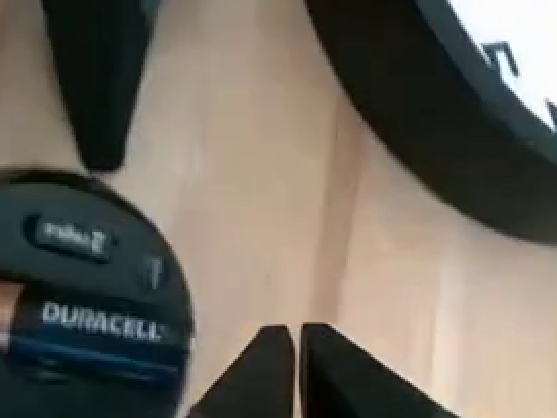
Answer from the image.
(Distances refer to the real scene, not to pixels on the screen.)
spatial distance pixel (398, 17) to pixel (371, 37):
1.0 cm.
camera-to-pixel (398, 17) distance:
18.1 cm.
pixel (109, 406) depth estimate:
10.3 cm.
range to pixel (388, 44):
18.5 cm.
